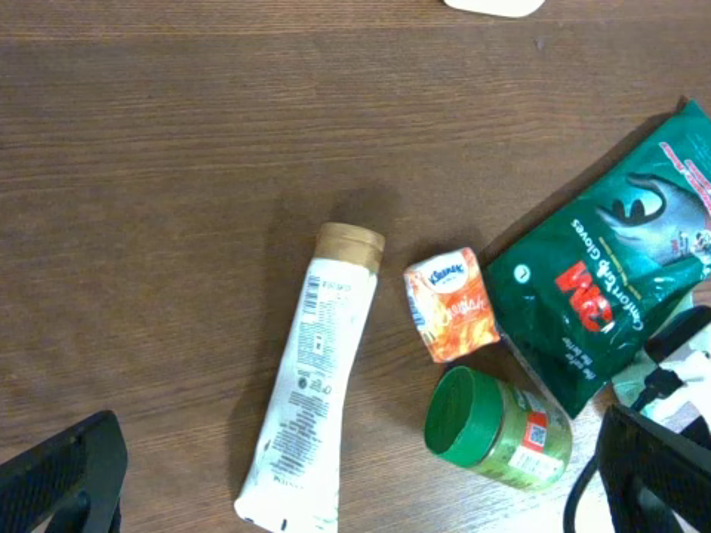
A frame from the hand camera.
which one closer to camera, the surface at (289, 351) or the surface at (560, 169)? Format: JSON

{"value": "surface at (289, 351)"}

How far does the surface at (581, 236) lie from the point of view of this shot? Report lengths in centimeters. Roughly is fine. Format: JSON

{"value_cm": 40}

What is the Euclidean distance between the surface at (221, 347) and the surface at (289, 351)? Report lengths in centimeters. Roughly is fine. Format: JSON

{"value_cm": 5}

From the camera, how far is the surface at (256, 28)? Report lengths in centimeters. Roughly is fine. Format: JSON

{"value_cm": 37}

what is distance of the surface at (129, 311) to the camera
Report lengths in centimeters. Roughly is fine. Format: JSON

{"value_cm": 33}

